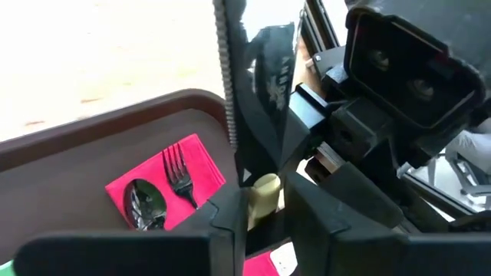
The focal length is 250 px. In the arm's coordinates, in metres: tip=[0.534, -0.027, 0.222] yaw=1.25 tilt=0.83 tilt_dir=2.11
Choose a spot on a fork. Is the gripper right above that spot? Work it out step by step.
Fork: at (174, 165)
Going straight down, the gripper lands at: (155, 194)
Offset right in the image ~ 0.022 m
Offset up in the image ~ 0.034 m
Image right, in the arm's axes = (cos(yaw), sin(yaw)) = (cos(1.25), sin(1.25)) = (0.315, 0.949)
Image up, in the arm's axes = (-sin(yaw), cos(yaw)) = (-0.949, 0.315)
Move = offset right * image right + offset up * image up = 0.022 * (0.315, 0.949) + 0.034 * (-0.949, 0.315) = (-0.025, 0.032) m
Goal = tip + move = (0.534, -0.027) + (-0.025, 0.032) = (0.509, 0.005) m
Length of the move = sqrt((-0.025)**2 + 0.032**2) = 0.041 m
Lined up (within 0.02 m)? 0.041 >= 0.02, so no
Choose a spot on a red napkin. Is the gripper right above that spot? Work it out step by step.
Red napkin: at (205, 173)
Going straight down, the gripper lands at: (155, 194)
Offset right in the image ~ 0.061 m
Offset up in the image ~ 0.026 m
Image right, in the arm's axes = (cos(yaw), sin(yaw)) = (cos(1.25), sin(1.25)) = (0.315, 0.949)
Image up, in the arm's axes = (-sin(yaw), cos(yaw)) = (-0.949, 0.315)
Move = offset right * image right + offset up * image up = 0.061 * (0.315, 0.949) + 0.026 * (-0.949, 0.315) = (-0.005, 0.066) m
Goal = tip + move = (0.534, -0.027) + (-0.005, 0.066) = (0.529, 0.039) m
Length of the move = sqrt((-0.005)**2 + 0.066**2) = 0.066 m
Lined up (within 0.02 m)? 0.066 >= 0.02, so no
